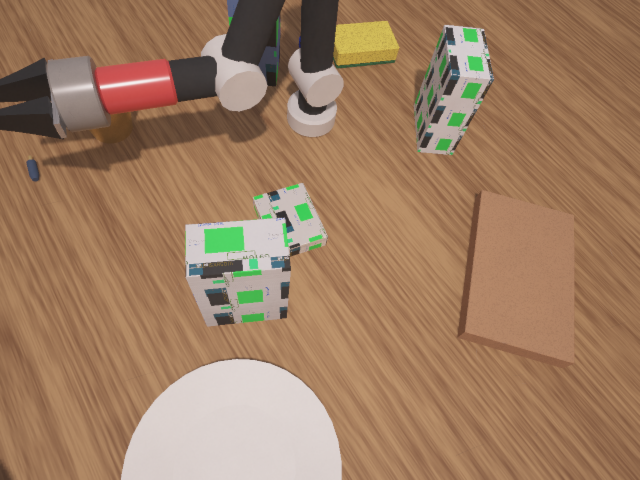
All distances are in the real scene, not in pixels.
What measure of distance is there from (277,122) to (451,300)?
38.2 cm

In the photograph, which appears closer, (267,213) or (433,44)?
(267,213)

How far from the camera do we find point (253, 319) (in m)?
0.564

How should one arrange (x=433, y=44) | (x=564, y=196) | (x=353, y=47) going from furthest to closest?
(x=433, y=44) > (x=353, y=47) > (x=564, y=196)

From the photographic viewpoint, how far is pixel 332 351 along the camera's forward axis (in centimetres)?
56.4

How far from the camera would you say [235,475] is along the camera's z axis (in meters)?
0.489

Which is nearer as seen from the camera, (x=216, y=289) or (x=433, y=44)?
(x=216, y=289)

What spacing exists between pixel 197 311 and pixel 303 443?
0.669ft

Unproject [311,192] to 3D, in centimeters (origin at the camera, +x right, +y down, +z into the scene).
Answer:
(-1.3, -7.0, 67.1)

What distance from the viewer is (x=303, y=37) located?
1.911 feet

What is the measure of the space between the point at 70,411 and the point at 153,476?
122 mm

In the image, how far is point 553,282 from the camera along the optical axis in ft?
1.988

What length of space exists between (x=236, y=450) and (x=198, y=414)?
0.191ft

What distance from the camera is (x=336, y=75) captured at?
2.054 ft

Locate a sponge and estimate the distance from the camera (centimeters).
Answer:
[364, 44], 78.1 centimeters

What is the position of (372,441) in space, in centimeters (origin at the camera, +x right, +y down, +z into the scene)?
(6.0, 23.1, 52.0)

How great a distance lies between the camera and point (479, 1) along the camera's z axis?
92.2 cm

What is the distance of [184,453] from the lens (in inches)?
19.44
